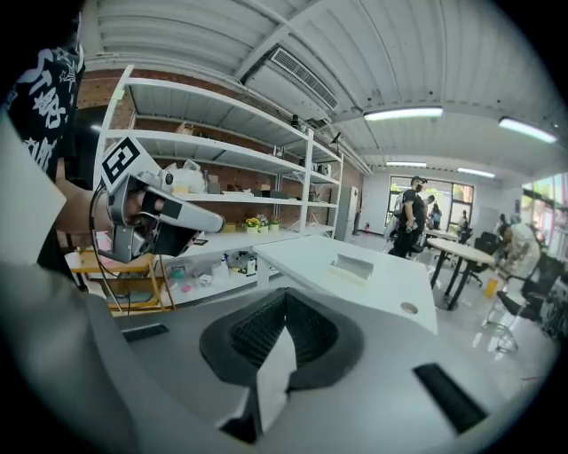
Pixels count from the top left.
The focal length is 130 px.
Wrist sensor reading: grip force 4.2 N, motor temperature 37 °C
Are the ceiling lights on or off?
The ceiling lights are on.
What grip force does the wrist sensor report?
4.2 N
For the log: distance between the table at 381,288 and point 348,115?
Roughly 9.7 feet.
Estimate the camera's range to the point at 352,265.
Roughly 1.7 feet.
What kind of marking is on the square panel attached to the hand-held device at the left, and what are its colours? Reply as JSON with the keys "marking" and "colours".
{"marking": "square fiducial marker", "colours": ["black", "white"]}
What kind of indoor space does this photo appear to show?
A workshop or office
Between point 318,157 and the point at 352,265, how far is it?
Roughly 7.3 feet.
Depth reading at the table at 381,288?
Roughly 1.3 feet.
